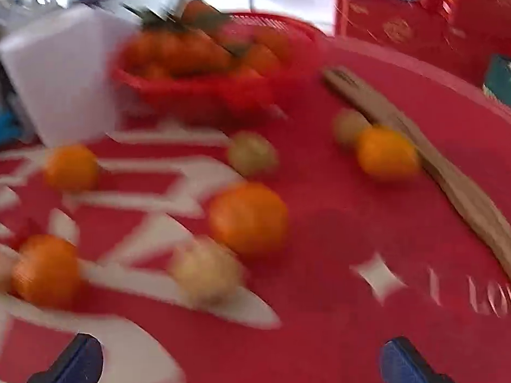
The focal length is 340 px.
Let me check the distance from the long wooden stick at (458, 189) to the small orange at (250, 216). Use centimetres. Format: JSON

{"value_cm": 14.1}

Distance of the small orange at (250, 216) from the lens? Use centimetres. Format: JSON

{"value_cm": 15.1}

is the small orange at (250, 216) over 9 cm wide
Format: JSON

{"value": false}

